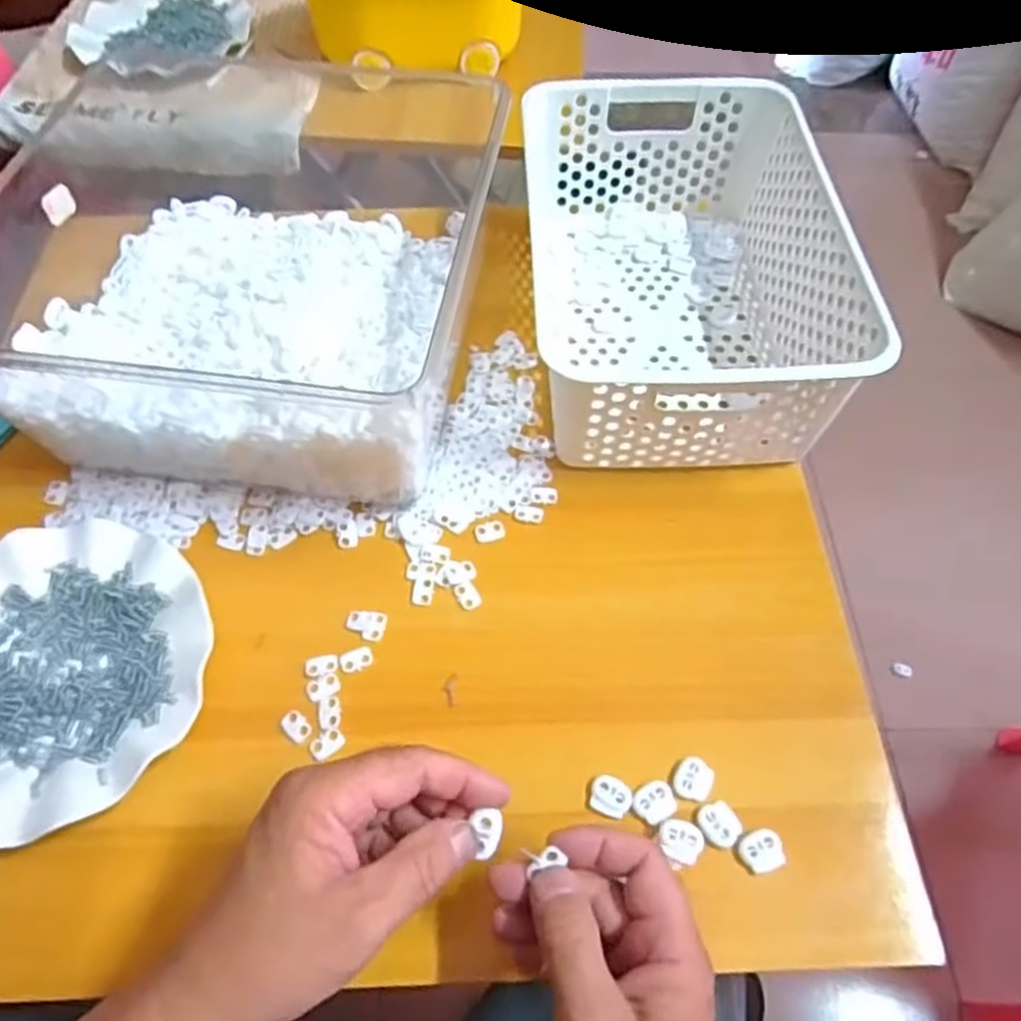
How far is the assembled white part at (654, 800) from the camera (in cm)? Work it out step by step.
Opposite edges: (655, 780), (655, 826)
Actual span ~ 2.5 cm
Span in the image = 826 - 780 = 46 px
Focal length ~ 750 px
Distance from the camera = focal length * actual span / span in the image = 750 * 2.5 / 46 = 40.8 cm
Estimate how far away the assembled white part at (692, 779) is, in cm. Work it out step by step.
Opposite edges: (692, 756), (692, 802)
Actual span ~ 2.5 cm
Span in the image = 802 - 756 = 46 px
Distance from the camera = focal length * actual span / span in the image = 750 * 2.5 / 46 = 40.8 cm
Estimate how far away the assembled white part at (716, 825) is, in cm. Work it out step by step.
Opposite edges: (705, 803), (731, 848)
Actual span ~ 2.7 cm
Span in the image = sqrt((731 - 705)**2 + (848 - 803)**2) = 52 px
Distance from the camera = focal length * actual span / span in the image = 750 * 2.7 / 52 = 38.9 cm
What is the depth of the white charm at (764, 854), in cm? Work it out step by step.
Opposite edges: (736, 851), (784, 851)
Actual span ~ 2.5 cm
Span in the image = 784 - 736 = 48 px
Distance from the camera = focal length * actual span / span in the image = 750 * 2.5 / 48 = 39.1 cm
